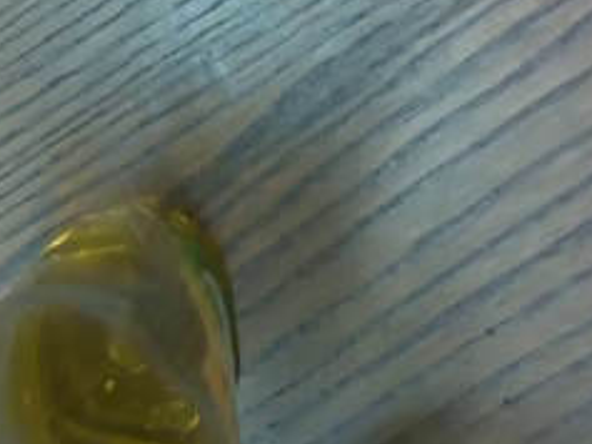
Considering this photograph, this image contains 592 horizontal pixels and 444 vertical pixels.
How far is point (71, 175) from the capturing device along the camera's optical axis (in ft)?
0.641

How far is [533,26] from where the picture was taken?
201 millimetres

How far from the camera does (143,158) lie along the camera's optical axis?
0.196m

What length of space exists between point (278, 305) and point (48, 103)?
0.076 metres

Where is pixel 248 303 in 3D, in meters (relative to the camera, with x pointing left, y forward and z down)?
(0.012, 0.203, 0.020)

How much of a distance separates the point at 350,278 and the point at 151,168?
2.18 inches

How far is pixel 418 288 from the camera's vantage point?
0.206 meters

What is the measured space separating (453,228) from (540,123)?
0.031 metres

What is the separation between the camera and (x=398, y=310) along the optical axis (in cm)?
20.7

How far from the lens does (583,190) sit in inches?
8.13

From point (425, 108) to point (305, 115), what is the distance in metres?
0.028

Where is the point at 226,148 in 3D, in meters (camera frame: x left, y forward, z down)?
(0.017, 0.198, -0.018)

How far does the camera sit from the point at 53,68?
0.629 ft

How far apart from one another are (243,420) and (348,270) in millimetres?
46

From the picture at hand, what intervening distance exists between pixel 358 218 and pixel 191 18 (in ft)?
0.206

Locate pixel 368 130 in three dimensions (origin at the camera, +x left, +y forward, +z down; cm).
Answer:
(-1.6, 20.0, -2.2)

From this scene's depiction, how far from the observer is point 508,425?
21.2 centimetres

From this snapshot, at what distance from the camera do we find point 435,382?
0.210 meters
